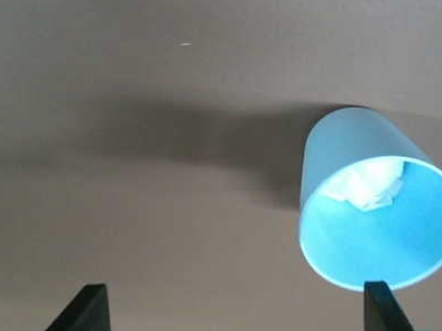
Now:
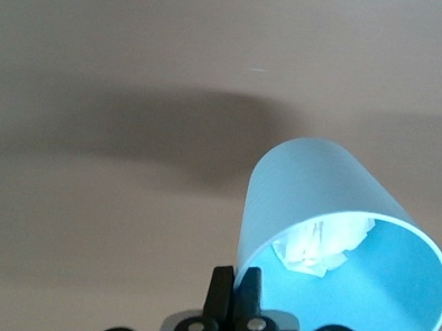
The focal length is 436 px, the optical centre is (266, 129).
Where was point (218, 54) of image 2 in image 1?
[144, 25]
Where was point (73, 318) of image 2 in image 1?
[10, 311]
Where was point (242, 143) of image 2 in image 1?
[177, 124]
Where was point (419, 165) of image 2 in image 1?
hidden
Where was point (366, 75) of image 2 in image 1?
[307, 51]
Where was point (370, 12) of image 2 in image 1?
out of view
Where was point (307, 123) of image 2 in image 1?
[246, 104]
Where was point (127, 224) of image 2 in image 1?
[60, 212]
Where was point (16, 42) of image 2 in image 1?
out of view
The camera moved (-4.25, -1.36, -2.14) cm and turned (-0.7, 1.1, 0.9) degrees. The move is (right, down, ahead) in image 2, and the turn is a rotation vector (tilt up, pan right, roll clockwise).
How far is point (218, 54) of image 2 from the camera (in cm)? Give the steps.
In image 1: (144, 25)
Lens distortion: small
Without the rotation = (144, 25) rotated by (0.7, -1.1, -0.9) degrees = (133, 21)
Disparity in x = 133 - 218 = -85 px
Pixels from centre = 133 - 266 = -133 px
Depth = (focal length * move right - pixels from centre * move ahead) / disparity = (436 * (-4.25) - (-133) * (-2.14)) / (-85) = (-1853 - 284.62) / (-85) = -2137.62 / (-85) = 25.1 cm
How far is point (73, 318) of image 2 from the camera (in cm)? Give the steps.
In image 1: (10, 311)
Lens distortion: small
Without the rotation = (10, 311) rotated by (0.7, -1.1, -0.9) degrees = (3, 311)
Disparity in x = 3 - 73 = -70 px
Pixels from centre = 3 - 266 = -263 px
Depth = (focal length * move right - pixels from centre * move ahead) / disparity = (436 * (-4.25) - (-263) * (-2.14)) / (-70) = (-1853 - 562.82) / (-70) = -2415.82 / (-70) = 34.5 cm
